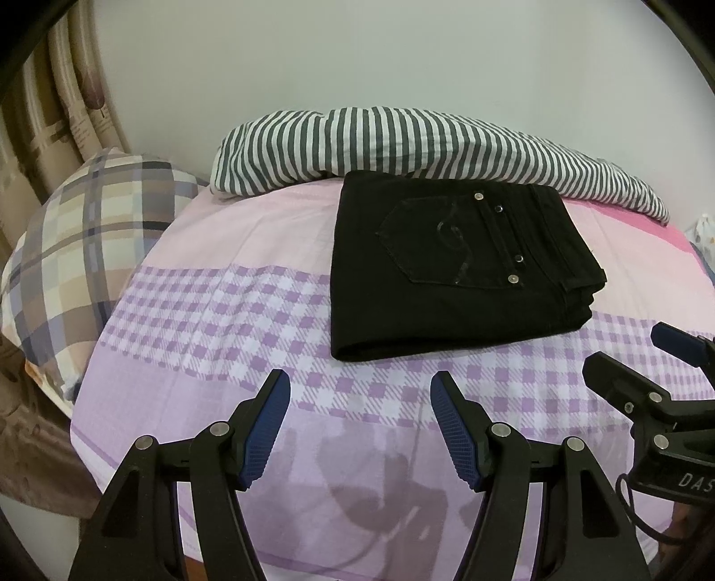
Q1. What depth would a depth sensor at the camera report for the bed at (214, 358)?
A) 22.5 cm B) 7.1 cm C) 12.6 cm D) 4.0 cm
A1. A

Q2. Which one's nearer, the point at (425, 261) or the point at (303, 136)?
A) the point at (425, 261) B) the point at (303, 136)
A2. A

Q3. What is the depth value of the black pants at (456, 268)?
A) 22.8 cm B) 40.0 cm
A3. A

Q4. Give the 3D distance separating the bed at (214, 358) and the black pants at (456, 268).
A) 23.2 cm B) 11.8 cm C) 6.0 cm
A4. A

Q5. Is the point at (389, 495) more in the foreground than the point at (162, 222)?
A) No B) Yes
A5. B

